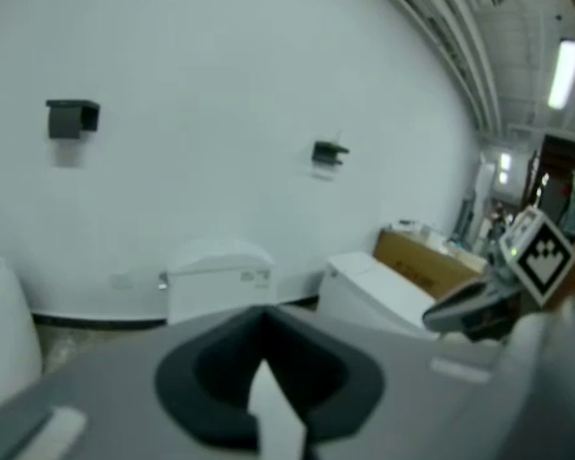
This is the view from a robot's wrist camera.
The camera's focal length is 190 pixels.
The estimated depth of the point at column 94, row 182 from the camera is 19 inches.
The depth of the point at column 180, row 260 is 20 inches.
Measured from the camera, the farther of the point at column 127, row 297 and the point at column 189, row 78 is the point at column 127, row 297.
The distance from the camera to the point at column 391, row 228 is 57 inches.
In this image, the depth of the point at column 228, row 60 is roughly 22 inches.
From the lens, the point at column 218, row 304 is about 23 inches away.
